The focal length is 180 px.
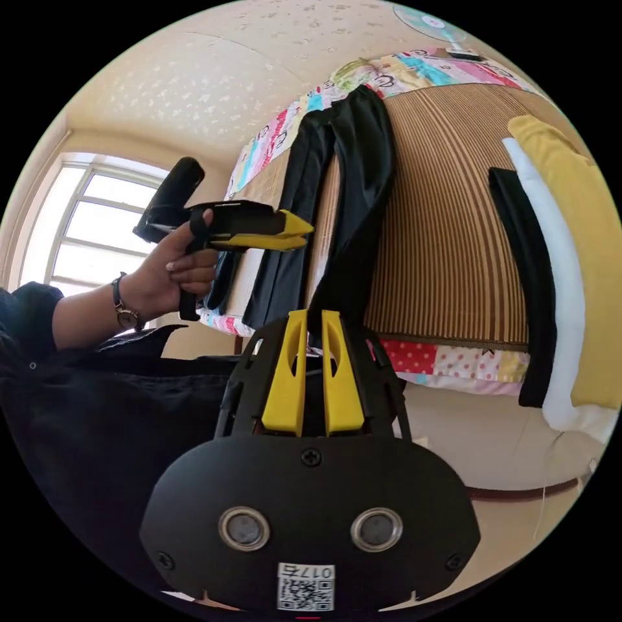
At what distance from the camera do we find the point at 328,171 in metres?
0.451

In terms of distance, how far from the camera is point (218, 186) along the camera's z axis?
1517mm

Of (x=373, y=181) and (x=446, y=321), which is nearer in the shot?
(x=446, y=321)

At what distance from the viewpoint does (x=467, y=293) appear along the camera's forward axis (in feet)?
0.670

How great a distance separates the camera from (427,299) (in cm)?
24.6

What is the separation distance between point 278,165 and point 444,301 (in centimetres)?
90.2

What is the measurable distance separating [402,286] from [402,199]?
0.582 ft

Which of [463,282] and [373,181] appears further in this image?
[373,181]

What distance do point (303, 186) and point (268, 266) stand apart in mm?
298

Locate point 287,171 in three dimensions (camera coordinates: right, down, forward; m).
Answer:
(-0.099, -0.593, 0.602)

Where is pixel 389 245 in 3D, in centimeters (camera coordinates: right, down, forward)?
(14.0, -12.8, 29.6)

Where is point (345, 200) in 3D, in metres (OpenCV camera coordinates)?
(0.082, -0.279, 0.382)

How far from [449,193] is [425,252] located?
131mm

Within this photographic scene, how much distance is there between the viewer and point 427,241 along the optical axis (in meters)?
0.249

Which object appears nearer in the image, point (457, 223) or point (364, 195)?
point (457, 223)

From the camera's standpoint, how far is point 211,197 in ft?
4.931

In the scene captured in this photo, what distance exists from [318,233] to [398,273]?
0.247 m

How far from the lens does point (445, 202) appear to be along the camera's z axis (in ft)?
0.742

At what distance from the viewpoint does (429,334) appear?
23.9cm

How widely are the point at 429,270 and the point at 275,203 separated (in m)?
0.626

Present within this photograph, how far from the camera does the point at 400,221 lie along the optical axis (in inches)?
11.14
